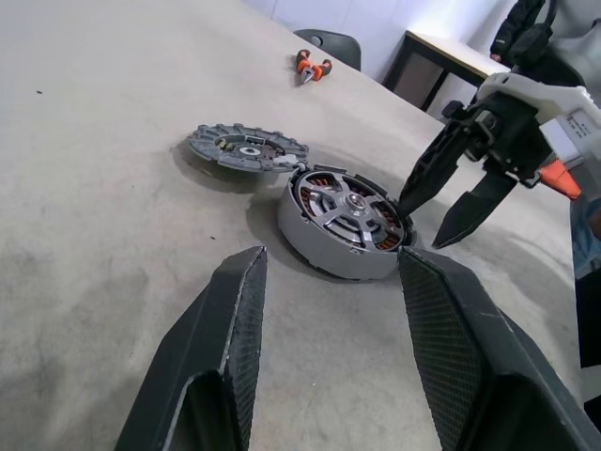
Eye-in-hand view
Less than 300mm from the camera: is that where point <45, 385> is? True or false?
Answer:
True
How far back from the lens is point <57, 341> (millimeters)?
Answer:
Looks like 130mm.
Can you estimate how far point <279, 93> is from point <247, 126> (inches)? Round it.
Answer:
Straight line: 5in.
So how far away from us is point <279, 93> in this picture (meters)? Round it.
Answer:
Roughly 0.41m.
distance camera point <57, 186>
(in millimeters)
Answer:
Point <57, 186> sits about 184mm away.
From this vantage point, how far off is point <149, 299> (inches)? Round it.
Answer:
Somewhere near 6in.
